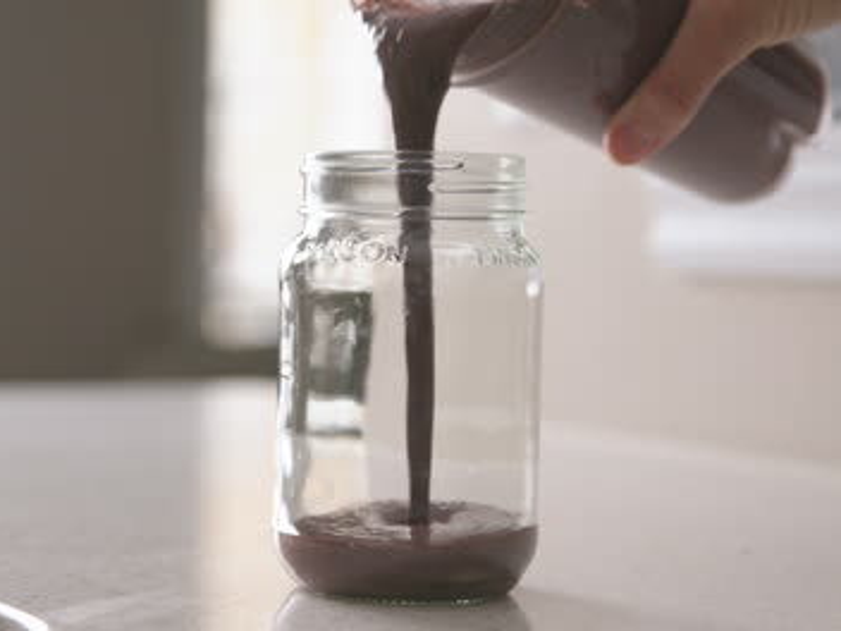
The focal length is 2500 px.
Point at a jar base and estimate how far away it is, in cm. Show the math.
Location: (409, 553)
Endpoints: (283, 553), (533, 550)
Apparent size = √((533 - 283)² + (553 - 550)²) = 250 px
Physical size ≈ 7.3 cm
Distance from the camera = focal length × physical size / apparent size = 2500 × 7.3 / 250 = 73.0 cm
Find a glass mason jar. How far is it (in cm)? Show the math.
Location: (409, 378)
Endpoints: (404, 598), (414, 154)
Apparent size = √((414 - 404)² + (598 - 154)²) = 444 px
Physical size ≈ 13.6 cm
Distance from the camera = focal length × physical size / apparent size = 2500 × 13.6 / 444 = 76.6 cm
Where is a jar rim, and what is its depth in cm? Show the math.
Location: (428, 166)
Endpoints: (307, 180), (524, 185)
Apparent size = √((524 - 307)² + (185 - 180)²) = 217 px
Physical size ≈ 6.5 cm
Distance from the camera = focal length × physical size / apparent size = 2500 × 6.5 / 217 = 74.9 cm
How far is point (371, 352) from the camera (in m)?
0.787
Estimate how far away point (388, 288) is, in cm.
77.1
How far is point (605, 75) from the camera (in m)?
0.797
